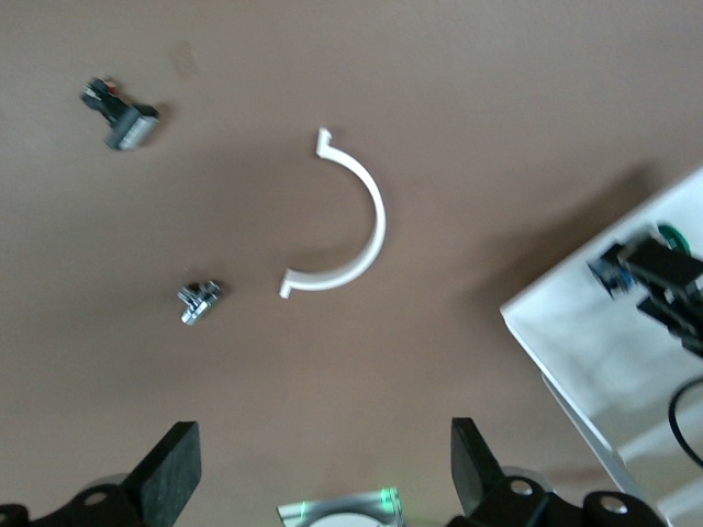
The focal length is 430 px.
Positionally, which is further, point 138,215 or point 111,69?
point 138,215

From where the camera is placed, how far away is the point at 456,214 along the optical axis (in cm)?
47.9

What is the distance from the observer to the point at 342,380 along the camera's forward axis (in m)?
0.571

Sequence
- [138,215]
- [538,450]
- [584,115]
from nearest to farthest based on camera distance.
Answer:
1. [584,115]
2. [138,215]
3. [538,450]

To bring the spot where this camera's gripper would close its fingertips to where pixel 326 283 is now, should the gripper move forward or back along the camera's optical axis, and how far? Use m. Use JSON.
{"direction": "forward", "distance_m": 0.330}

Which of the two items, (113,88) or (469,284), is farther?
(469,284)

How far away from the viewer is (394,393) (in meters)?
0.584

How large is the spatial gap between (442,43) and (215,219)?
0.296m

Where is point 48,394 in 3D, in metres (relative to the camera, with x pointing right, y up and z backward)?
(-0.412, -0.170, -0.568)

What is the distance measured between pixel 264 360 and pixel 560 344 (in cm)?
38.1

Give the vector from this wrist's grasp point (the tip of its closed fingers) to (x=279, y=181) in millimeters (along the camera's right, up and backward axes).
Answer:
(-71, 156, -295)

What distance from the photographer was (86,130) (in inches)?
16.98

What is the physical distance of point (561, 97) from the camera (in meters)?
0.431

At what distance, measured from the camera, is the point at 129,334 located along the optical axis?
533 millimetres

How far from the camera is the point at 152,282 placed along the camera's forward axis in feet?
1.654

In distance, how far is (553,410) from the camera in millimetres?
604

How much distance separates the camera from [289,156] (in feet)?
1.471

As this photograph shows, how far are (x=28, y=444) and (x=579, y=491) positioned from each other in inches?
32.98

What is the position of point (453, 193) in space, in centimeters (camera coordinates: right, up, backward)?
(10.8, 8.2, -47.0)

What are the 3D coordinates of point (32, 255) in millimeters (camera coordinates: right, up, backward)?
(-371, 15, -485)

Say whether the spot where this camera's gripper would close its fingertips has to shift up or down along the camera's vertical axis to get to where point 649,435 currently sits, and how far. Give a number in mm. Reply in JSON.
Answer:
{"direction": "down", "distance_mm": 111}

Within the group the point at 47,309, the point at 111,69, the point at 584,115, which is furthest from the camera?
the point at 47,309

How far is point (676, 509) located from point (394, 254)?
1.164 feet

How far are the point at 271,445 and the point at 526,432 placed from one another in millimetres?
374

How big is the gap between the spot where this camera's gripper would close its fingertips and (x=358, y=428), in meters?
0.476

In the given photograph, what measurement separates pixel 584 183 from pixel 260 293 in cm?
39.1

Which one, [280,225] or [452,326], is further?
[452,326]
